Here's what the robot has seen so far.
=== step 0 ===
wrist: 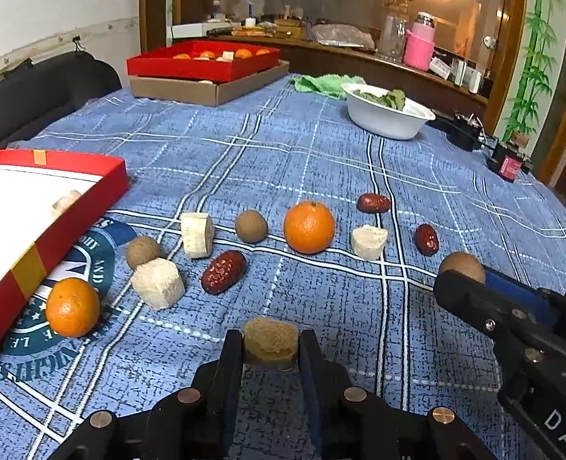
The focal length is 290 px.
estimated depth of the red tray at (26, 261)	128 mm
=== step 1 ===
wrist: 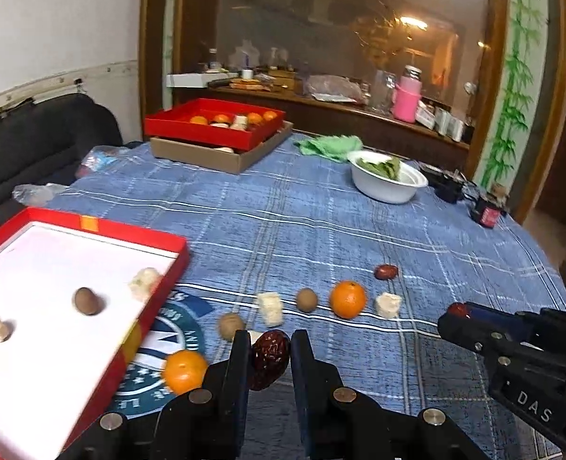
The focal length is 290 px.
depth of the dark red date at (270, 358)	117 mm
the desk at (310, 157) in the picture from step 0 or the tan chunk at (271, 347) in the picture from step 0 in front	the tan chunk
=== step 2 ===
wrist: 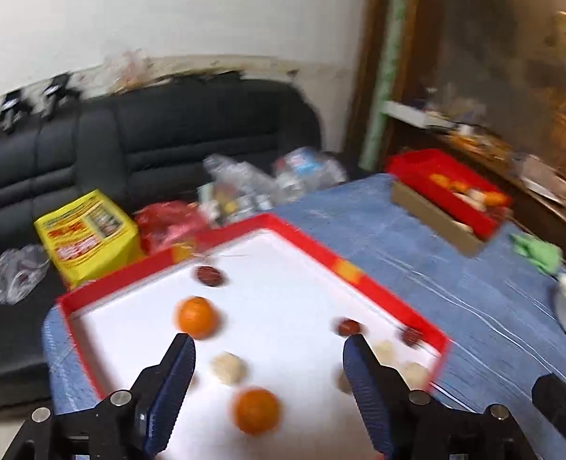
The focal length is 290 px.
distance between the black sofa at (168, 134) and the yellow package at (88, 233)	504 mm
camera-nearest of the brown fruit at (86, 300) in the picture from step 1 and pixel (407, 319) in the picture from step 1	the brown fruit at (86, 300) in the picture from step 1
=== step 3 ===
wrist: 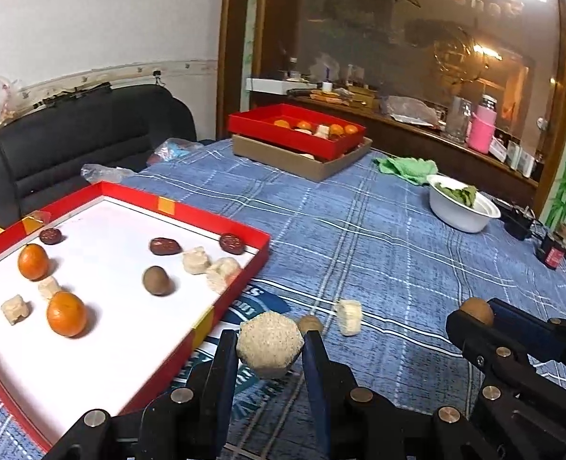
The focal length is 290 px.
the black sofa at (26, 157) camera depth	747 mm
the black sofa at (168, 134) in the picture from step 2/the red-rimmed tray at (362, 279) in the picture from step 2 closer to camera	the red-rimmed tray
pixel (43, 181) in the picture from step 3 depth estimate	811 mm
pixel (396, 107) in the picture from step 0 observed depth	402 mm
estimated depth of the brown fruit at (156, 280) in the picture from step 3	217 mm
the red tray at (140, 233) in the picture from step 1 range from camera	291 mm
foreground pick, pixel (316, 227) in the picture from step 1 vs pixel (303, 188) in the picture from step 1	pixel (316, 227) in the picture from step 1
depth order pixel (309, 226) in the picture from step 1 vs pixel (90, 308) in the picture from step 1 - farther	pixel (309, 226) in the picture from step 1
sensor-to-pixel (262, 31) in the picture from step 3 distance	1103 mm
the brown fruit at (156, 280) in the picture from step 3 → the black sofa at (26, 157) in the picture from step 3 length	1053 mm
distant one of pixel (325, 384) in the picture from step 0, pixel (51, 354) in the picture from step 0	pixel (51, 354) in the picture from step 0
